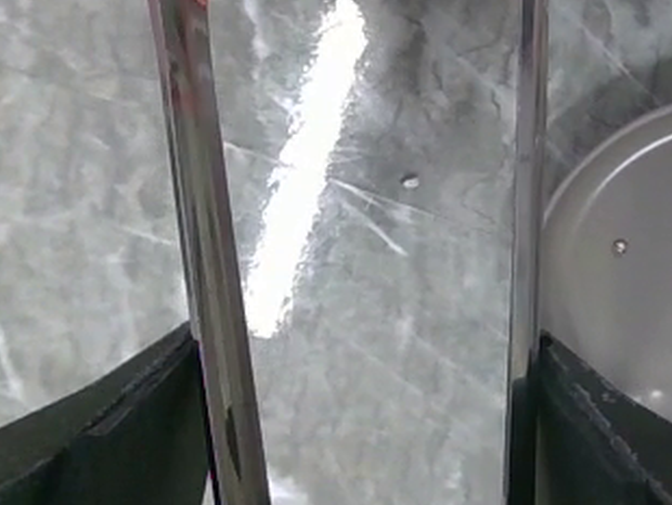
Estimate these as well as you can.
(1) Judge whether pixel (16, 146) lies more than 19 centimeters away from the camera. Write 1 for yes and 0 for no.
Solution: 1
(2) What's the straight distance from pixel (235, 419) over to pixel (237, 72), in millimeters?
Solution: About 137 millimeters apart.
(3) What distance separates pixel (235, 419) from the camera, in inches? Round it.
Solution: 5 inches from the camera.
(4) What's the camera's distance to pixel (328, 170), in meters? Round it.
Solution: I'd say 0.25 meters.
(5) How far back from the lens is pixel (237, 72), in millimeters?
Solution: Maybe 243 millimeters.
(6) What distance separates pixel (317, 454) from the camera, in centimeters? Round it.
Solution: Pixel (317, 454) sits about 29 centimeters away.
